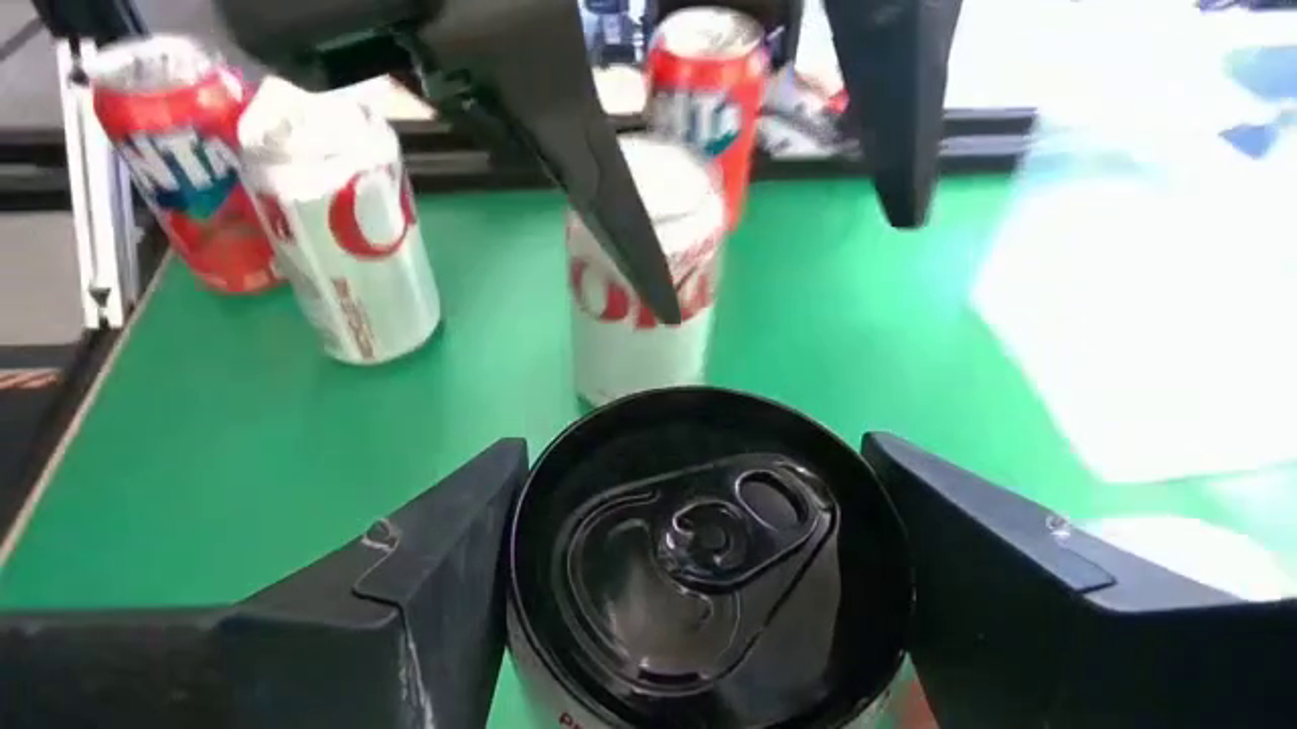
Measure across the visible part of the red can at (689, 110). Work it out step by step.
Physical size ≈ 6.2 cm
Opposite edges: (650, 104), (754, 122)
Apparent size = √((754 − 650)² + (122 − 104)²) = 106 px
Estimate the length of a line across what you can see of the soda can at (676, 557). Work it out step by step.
Physical size ≈ 5.4 cm
Opposite edges: (509, 557), (908, 557)
Apparent size = 908 − 509 = 399 px
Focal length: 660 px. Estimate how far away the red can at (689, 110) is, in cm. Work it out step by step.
Distance = focal length × physical size / apparent size = 660 × 6.2 / 106 = 38.6 cm
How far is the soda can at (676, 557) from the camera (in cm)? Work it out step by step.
Distance = focal length × physical size / apparent size = 660 × 5.4 / 399 = 8.9 cm
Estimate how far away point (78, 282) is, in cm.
38.4
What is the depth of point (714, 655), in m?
0.086
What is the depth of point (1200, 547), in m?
0.164
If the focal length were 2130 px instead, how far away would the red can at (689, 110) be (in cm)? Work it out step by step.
Distance = focal length × physical size / apparent size = 2130 × 6.2 / 106 = 124.6 cm
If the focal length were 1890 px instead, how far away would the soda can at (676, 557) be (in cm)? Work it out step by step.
Distance = focal length × physical size / apparent size = 1890 × 5.4 / 399 = 25.6 cm
